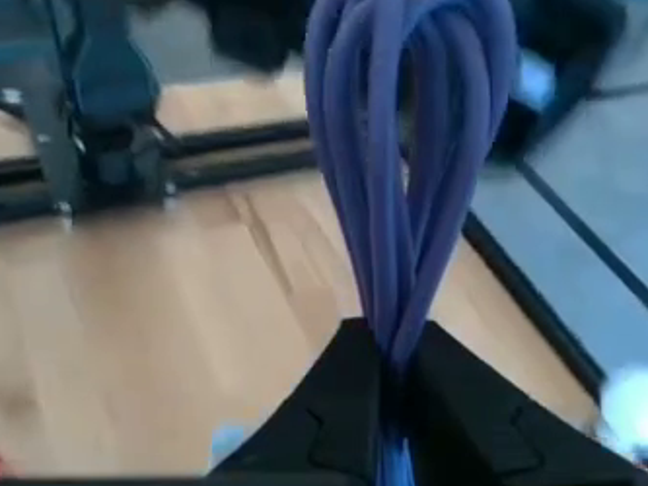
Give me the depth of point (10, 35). approximately 185.6 cm
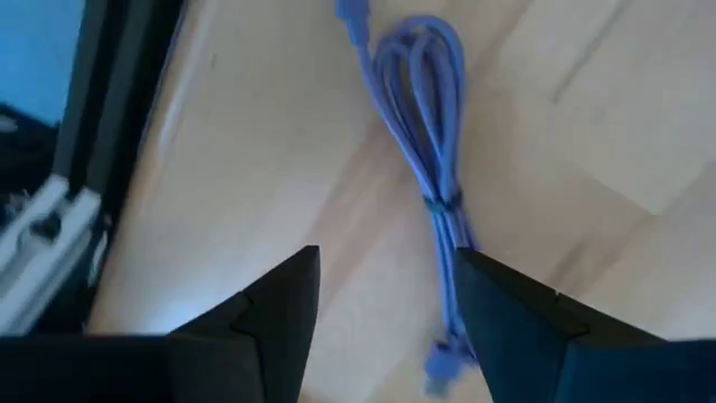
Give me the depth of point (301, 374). approximately 8.8 cm
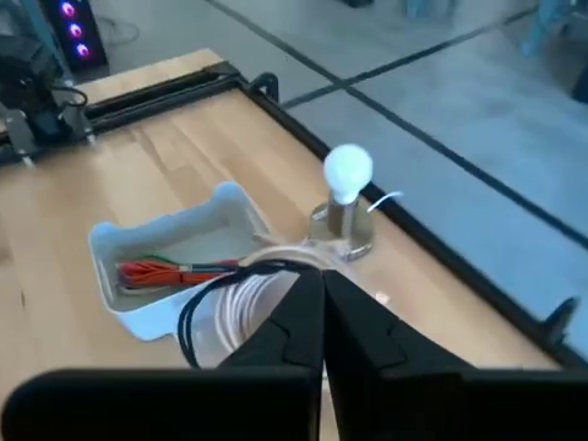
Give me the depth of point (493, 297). approximately 50.8 cm
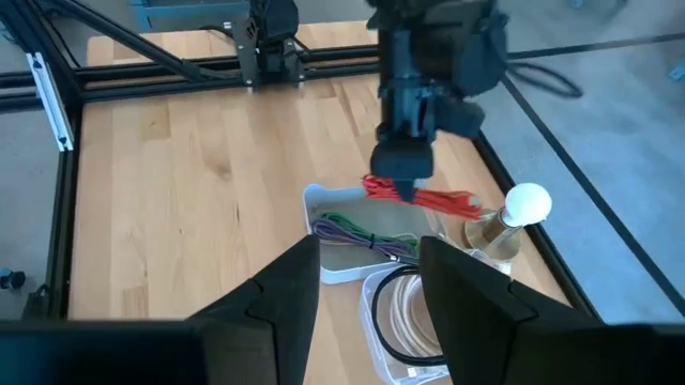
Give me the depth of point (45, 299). approximately 45.0 cm
